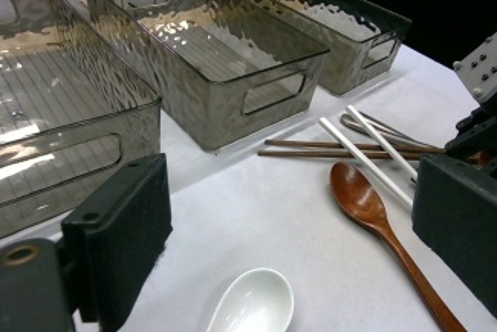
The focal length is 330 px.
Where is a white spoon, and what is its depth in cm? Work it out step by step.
Location: (251, 302)
Endpoints: (220, 299), (292, 299)
Apparent size = 292 − 220 = 72 px
Actual size ≈ 4.4 cm
Distance = focal length × actual size / apparent size = 330 × 4.4 / 72 = 20.2 cm
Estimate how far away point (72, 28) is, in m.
0.341
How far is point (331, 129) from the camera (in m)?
0.349
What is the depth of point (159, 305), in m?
0.206
